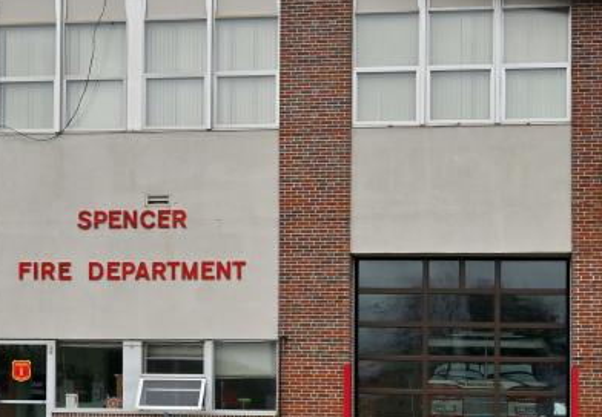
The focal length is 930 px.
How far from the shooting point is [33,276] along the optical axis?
1639 cm

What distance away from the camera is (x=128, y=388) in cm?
1586

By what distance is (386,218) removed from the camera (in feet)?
51.3

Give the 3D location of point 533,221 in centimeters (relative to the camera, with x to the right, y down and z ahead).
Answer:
(386, 22, 1529)

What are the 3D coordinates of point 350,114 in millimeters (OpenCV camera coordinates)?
(858, -1579, 15938)

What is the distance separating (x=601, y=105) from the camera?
50.5ft

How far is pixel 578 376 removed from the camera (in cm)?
1475

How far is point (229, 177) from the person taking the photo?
52.9 feet

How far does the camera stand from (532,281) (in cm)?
1554

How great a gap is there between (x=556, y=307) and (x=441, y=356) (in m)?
2.11

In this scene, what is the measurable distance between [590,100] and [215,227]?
6627 millimetres

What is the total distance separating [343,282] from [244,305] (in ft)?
5.65

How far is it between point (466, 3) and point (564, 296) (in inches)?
207

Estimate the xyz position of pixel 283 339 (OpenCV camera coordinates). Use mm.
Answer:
(-292, 2219, 15521)

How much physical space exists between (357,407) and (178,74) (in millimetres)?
6581

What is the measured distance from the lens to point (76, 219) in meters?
16.4

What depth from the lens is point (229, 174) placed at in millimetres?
16122

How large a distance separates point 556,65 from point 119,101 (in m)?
7.59
